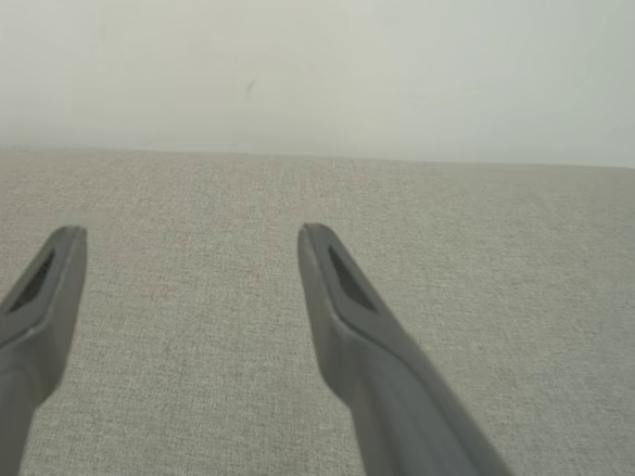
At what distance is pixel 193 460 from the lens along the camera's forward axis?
0.716 feet

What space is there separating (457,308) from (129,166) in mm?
252

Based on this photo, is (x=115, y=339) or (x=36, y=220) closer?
(x=115, y=339)

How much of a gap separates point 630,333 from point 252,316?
19.1 centimetres

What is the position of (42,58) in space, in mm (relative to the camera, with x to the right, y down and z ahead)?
(-290, -191, 508)

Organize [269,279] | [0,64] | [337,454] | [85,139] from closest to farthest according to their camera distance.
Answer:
1. [337,454]
2. [269,279]
3. [0,64]
4. [85,139]

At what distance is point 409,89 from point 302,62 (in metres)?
0.113

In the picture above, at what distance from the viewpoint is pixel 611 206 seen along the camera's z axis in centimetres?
41.3

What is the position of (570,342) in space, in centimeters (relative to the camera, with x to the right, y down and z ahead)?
(12.1, 5.0, 29.5)

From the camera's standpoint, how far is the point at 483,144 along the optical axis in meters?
0.602

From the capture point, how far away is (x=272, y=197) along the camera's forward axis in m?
0.372

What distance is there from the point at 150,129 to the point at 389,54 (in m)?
0.265

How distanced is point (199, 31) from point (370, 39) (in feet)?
0.553

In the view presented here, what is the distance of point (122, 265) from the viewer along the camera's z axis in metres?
0.295

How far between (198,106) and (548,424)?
434mm

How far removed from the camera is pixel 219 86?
0.542m

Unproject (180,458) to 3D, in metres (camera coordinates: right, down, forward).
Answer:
(-0.056, 0.089, 0.218)

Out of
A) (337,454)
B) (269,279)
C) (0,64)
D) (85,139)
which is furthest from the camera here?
(85,139)

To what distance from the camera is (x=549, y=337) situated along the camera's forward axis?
296 mm

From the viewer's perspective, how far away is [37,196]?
34.3 cm

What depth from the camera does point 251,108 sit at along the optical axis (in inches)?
22.07

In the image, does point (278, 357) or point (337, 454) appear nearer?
point (337, 454)

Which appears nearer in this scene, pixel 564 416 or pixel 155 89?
pixel 564 416
